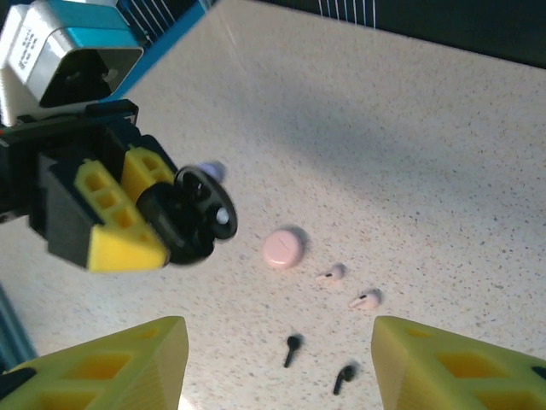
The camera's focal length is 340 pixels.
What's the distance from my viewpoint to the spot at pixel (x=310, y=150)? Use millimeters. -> About 474 millimeters
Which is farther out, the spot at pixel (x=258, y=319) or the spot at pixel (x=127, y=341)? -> The spot at pixel (x=258, y=319)
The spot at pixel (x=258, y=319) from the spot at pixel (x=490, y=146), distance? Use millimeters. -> About 345 millimeters
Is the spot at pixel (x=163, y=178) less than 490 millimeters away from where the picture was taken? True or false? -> True
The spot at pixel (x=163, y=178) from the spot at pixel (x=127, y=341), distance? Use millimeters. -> About 138 millimeters
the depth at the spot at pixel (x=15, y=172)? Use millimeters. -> About 165 millimeters
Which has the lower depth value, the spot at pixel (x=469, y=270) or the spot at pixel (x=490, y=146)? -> The spot at pixel (x=469, y=270)
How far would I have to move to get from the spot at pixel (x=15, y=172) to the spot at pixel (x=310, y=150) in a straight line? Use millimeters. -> About 364 millimeters
